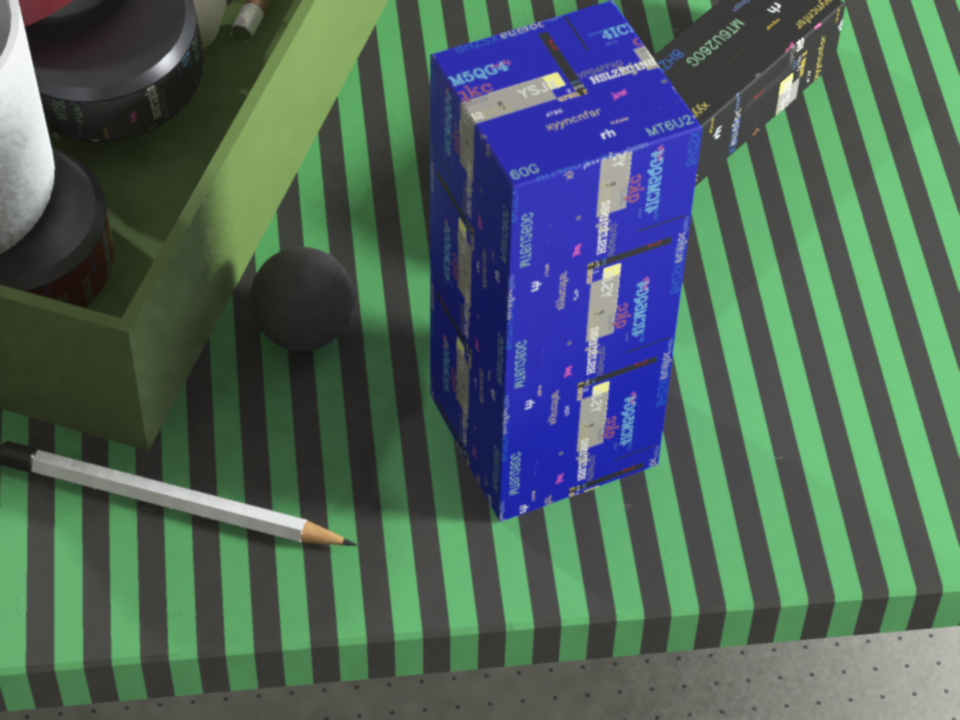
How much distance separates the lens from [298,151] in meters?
1.00

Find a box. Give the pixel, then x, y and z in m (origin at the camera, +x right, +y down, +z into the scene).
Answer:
(556, 253), at (0.026, -0.036, 0.781)

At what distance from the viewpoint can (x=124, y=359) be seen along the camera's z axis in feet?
2.85

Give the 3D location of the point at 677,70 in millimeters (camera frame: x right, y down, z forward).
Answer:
(86, -126, 998)

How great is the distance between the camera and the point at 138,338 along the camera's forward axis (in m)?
0.87

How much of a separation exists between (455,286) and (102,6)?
24.2 cm

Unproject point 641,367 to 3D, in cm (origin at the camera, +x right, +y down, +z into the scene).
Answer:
(6.0, 0.3, 85.5)

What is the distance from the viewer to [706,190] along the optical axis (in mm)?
1007

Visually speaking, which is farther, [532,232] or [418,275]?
[418,275]

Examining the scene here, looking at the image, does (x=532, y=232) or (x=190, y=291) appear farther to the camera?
(x=190, y=291)

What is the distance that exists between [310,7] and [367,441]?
19.0cm

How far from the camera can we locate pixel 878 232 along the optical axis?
99.3 cm

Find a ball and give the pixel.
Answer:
(302, 298)

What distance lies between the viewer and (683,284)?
973 millimetres

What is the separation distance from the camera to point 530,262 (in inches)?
30.63

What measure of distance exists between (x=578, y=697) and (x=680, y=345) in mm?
635

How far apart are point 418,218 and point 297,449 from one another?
133 mm

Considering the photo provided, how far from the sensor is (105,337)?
2.830ft

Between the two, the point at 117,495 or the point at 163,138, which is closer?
the point at 117,495
